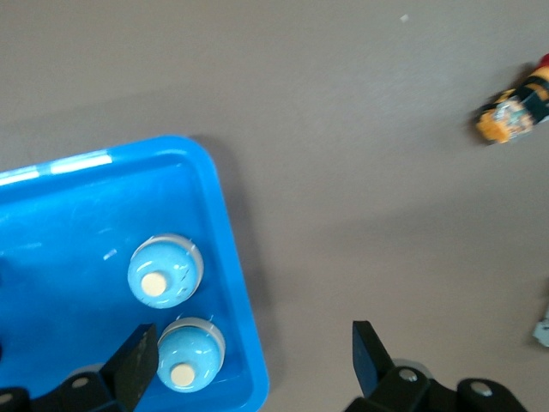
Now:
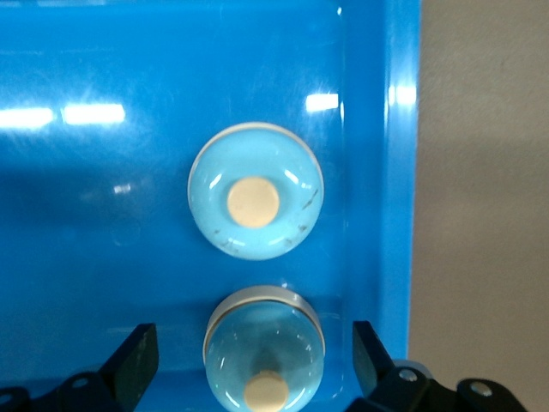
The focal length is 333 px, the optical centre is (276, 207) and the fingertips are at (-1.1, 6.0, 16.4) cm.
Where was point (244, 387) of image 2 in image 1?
[171, 374]
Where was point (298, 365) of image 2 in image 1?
[199, 359]
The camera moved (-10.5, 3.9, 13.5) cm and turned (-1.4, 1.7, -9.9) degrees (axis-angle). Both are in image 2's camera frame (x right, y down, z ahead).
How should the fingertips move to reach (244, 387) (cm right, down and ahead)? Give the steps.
Same point in image 1: (171, 374)
Lens distortion: small
Without the rotation = (171, 374) rotated by (1.4, -1.7, 9.9) degrees = (135, 344)
Shift in x = 135 - 244 = -109 px
Pixels from centre = 135 - 276 = -141 px
Depth = (focal length * move right - pixels from centre * move ahead) / shift = (333 * (-10.5) - (-141) * 13.5) / (-109) = (-3496.5 - (-1903.5)) / (-109) = -1593 / (-109) = 14.6 cm
Right of the camera = (x - centre x) * depth / focal length = (244 - 276) * 14.6 / 333 = -1.4 cm
Down from the camera = (y - centre y) * depth / focal length = (387 - 207) * 14.6 / 333 = 7.9 cm
From the fingertips = (right, down, depth) - fingertips = (-1.4, 7.9, 14.6) - (-1.1, 6.0, 16.4) = (-0.3, 1.9, -1.8) cm
Is that point where the fingertips would close? no
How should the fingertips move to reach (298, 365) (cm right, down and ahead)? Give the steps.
Same point in image 1: (199, 359)
Lens distortion: small
Without the rotation = (199, 359) rotated by (1.4, -1.7, 9.9) degrees = (165, 334)
Shift in x = 165 - 298 = -133 px
Pixels from centre = 165 - 276 = -111 px
Depth = (focal length * move right - pixels from centre * move ahead) / shift = (333 * (-10.5) - (-111) * 13.5) / (-133) = (-3496.5 - (-1498.5)) / (-133) = -1998 / (-133) = 15.0 cm
Right of the camera = (x - centre x) * depth / focal length = (298 - 276) * 15.0 / 333 = 1.0 cm
Down from the camera = (y - centre y) * depth / focal length = (365 - 207) * 15.0 / 333 = 7.1 cm
From the fingertips = (right, down, depth) - fingertips = (1.0, 7.1, 15.0) - (-1.1, 6.0, 16.4) = (2.1, 1.1, -1.4) cm
Is that point where the fingertips would close? maybe
